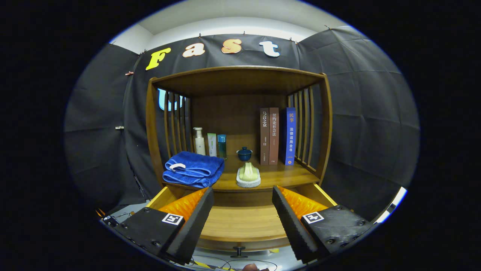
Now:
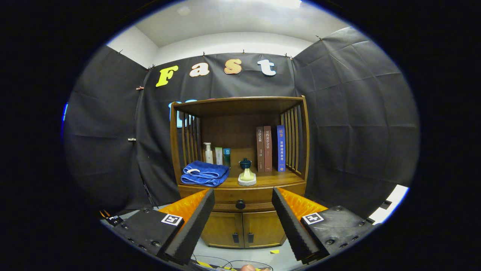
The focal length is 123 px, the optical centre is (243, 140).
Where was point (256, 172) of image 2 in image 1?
[258, 165]
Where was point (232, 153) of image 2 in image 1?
[228, 140]
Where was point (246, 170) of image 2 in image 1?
[247, 165]
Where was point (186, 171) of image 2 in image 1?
[169, 166]
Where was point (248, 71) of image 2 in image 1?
[248, 51]
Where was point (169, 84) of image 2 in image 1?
[160, 67]
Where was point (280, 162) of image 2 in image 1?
[289, 154]
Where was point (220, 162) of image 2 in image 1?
[213, 153]
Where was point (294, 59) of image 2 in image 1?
[299, 43]
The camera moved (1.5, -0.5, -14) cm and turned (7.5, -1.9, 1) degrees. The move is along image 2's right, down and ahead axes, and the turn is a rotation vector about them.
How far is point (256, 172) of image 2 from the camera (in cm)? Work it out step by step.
In image 1: (258, 165)
Lens distortion: too large to triangulate
Depth by eye ~ 62.7 cm
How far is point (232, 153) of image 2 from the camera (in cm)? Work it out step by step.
In image 1: (228, 140)
Lens distortion: small
Without the rotation = (228, 140) rotated by (-7.5, 1.9, -1) degrees = (232, 156)
Shift in y = 156 - 153 = 3 px, too small to triangulate
Depth by eye ~ 79.3 cm
